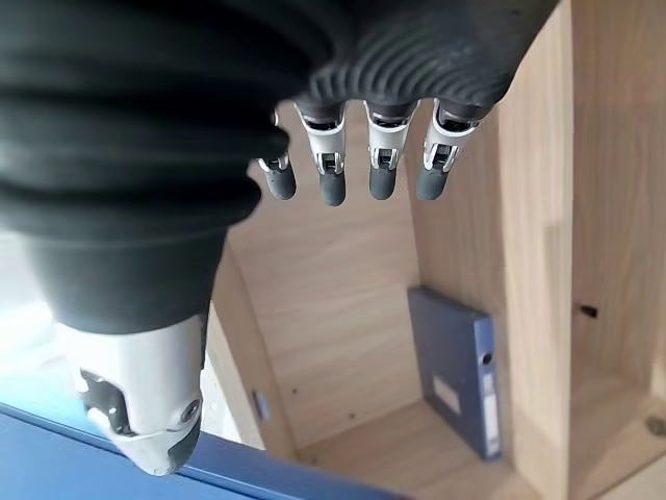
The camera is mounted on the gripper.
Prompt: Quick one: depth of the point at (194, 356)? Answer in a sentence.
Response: The point at (194, 356) is at a depth of 7.4 cm.

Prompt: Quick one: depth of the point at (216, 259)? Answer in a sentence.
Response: The point at (216, 259) is at a depth of 6.7 cm.

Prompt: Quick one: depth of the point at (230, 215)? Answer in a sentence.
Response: The point at (230, 215) is at a depth of 6.1 cm.

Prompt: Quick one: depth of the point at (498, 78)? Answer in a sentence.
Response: The point at (498, 78) is at a depth of 9.4 cm.

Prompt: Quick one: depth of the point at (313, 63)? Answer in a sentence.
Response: The point at (313, 63) is at a depth of 6.2 cm.

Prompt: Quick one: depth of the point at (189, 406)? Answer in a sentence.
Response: The point at (189, 406) is at a depth of 7.9 cm.

